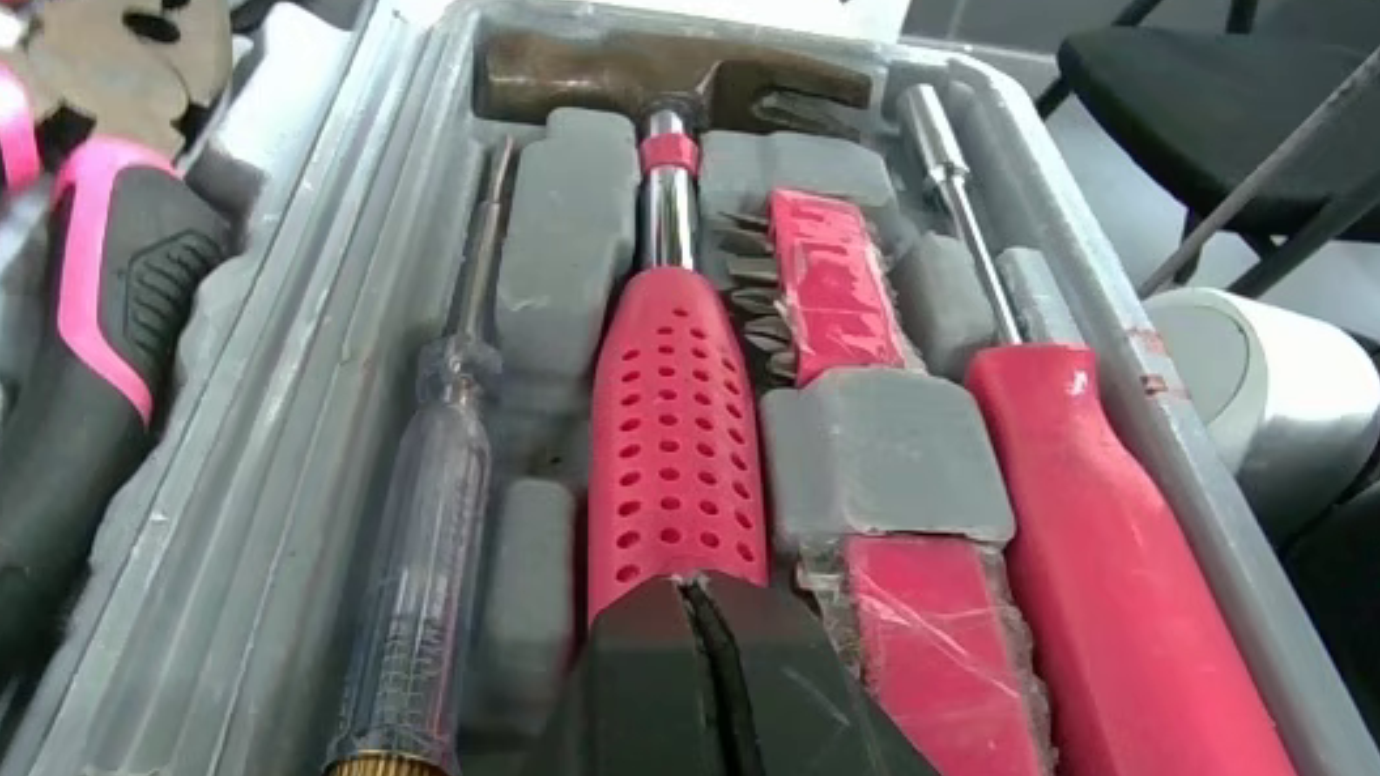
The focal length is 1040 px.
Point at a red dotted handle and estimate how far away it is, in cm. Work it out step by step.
Position in the image: (670, 437)
Endpoints: (594, 444), (759, 444)
Size in pixels = 759 - 594 = 165 px
Real size ≈ 2.0 cm
Distance = focal length * real size / size in pixels = 1040 * 2.0 / 165 = 12.6 cm
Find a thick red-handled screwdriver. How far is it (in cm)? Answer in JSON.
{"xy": [1140, 636], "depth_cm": 10.7}
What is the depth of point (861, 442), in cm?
12.2
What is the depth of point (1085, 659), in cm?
10.8
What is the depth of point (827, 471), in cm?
11.9
